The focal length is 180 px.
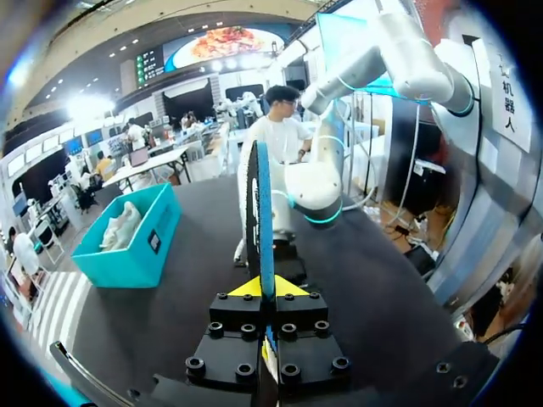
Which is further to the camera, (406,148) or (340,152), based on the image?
(406,148)

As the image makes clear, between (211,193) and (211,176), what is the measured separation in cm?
186.0

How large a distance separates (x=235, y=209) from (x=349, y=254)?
0.418 metres

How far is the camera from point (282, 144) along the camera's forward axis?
1.303 m

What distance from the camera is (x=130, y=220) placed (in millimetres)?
494

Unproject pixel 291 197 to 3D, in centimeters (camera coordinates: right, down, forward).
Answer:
(4.2, -1.9, 34.8)

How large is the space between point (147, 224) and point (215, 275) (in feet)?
0.745

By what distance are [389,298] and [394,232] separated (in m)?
1.487

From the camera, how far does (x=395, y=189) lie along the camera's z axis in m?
1.677

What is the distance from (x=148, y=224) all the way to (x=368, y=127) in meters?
2.651

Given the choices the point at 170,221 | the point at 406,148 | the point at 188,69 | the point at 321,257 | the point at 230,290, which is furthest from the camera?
the point at 188,69

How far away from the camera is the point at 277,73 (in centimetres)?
473.8

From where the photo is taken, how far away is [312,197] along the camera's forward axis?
322 millimetres

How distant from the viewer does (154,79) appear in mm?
4098

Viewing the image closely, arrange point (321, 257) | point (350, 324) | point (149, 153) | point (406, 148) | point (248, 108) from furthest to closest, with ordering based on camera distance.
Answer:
point (248, 108), point (149, 153), point (406, 148), point (321, 257), point (350, 324)

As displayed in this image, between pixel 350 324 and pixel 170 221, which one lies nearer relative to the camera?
pixel 350 324

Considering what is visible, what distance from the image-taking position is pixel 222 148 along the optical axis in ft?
9.652

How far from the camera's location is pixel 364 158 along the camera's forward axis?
67.64 inches

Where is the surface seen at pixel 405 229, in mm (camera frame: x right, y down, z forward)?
(1370, 218, 1419)

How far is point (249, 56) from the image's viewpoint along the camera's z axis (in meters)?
4.387

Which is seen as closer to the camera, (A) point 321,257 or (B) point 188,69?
(A) point 321,257

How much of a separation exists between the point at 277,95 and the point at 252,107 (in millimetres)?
2193

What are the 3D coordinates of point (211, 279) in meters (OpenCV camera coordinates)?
(-0.140, 0.172, 0.392)
